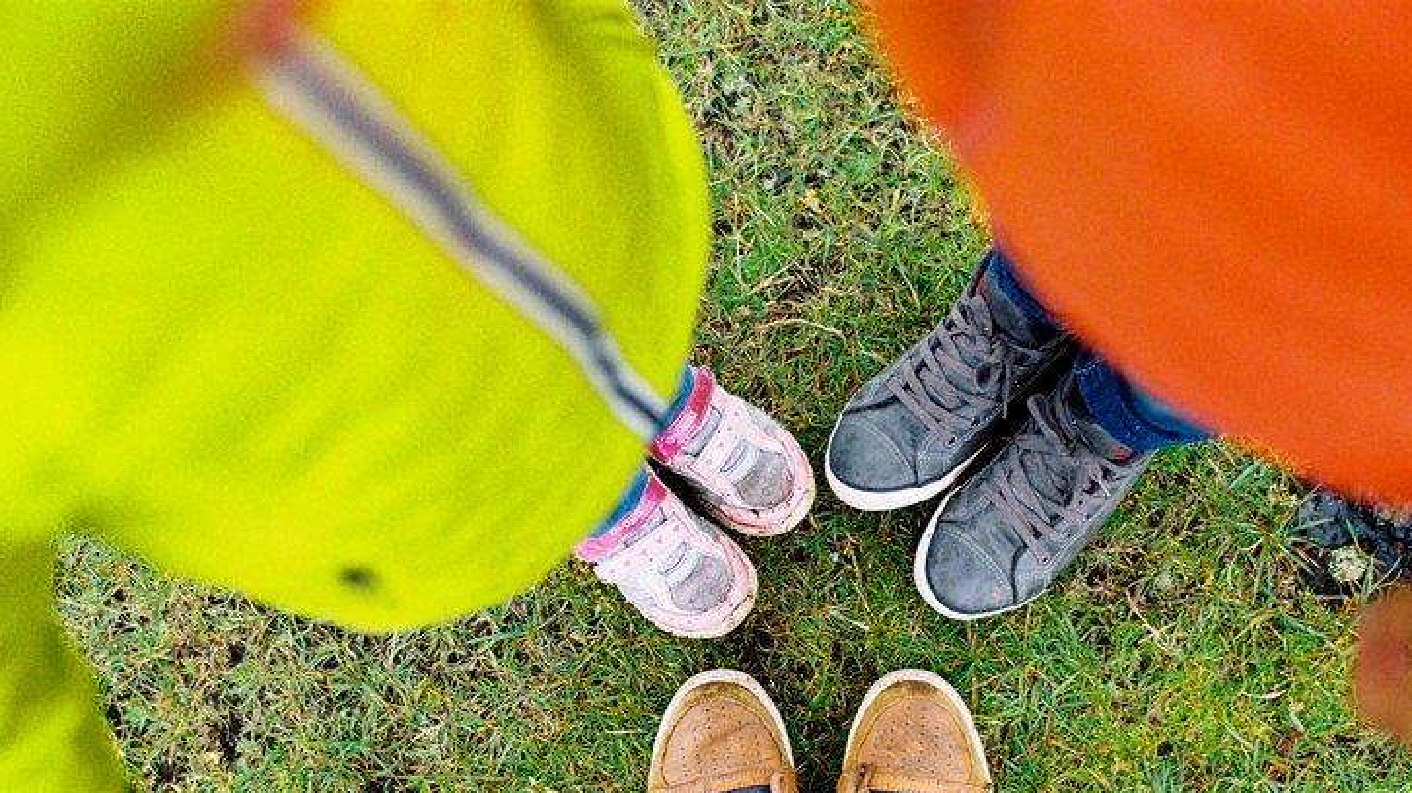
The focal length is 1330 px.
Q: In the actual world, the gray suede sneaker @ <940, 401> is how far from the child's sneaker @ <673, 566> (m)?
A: Around 0.211 m.
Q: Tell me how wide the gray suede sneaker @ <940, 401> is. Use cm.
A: Probably around 8.5 cm.
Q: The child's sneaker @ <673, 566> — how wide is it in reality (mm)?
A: 74 mm, roughly.
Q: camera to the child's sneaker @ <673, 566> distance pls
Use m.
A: Close to 0.878 m.
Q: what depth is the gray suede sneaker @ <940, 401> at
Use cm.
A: Its depth is about 89.2 cm.
